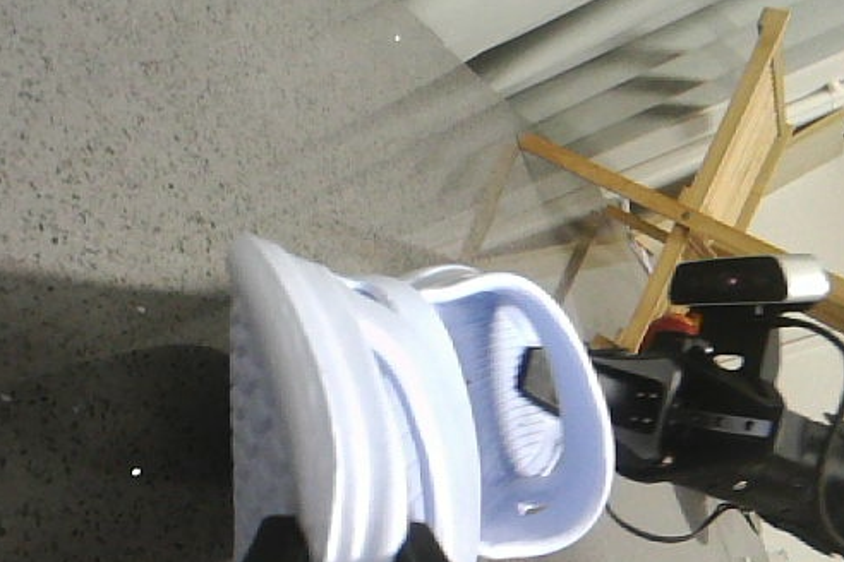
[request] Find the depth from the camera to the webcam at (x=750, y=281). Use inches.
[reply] 16.5 in
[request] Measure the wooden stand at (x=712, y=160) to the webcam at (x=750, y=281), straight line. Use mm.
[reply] 458 mm
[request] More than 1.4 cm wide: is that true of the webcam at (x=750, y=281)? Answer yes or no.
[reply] Yes
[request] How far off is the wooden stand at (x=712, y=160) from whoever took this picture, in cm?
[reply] 82.3 cm
